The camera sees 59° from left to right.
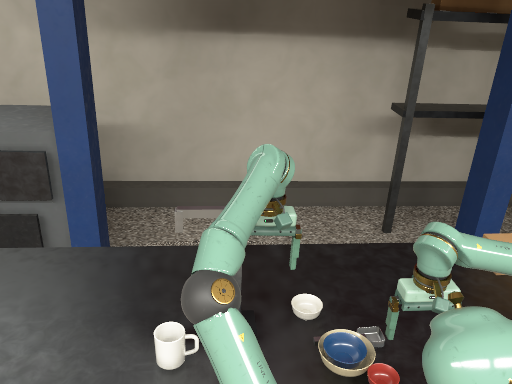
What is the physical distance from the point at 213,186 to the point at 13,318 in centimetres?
260.2

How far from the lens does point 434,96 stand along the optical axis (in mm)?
3984

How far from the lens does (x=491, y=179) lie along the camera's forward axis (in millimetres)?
2981

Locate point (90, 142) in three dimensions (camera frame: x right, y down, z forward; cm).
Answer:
(-96.6, -28.9, 265.8)

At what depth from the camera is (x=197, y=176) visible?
4085 mm

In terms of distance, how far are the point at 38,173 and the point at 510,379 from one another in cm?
260.6

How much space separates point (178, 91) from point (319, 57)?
1194mm

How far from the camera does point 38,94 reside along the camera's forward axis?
11.986ft

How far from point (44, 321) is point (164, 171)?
9.075ft

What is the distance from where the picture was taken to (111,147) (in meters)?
3.896

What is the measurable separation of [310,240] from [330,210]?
22.56 inches

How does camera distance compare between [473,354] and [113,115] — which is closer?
[473,354]

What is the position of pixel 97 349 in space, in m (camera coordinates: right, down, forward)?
(-0.433, 0.430, 1.242)

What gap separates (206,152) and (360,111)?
139.4 cm

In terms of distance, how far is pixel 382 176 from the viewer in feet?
13.997

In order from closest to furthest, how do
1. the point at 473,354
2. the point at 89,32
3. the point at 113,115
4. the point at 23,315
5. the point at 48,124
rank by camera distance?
1. the point at 473,354
2. the point at 23,315
3. the point at 48,124
4. the point at 89,32
5. the point at 113,115

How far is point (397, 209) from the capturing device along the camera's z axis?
404.3cm

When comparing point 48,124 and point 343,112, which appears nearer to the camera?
point 48,124

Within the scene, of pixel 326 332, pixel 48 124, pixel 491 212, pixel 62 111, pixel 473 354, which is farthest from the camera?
pixel 491 212

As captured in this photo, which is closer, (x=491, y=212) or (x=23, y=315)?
(x=23, y=315)

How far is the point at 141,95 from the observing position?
3736mm

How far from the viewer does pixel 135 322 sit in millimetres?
1346

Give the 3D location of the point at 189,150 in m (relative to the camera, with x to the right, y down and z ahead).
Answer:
(-0.581, -0.362, 3.975)
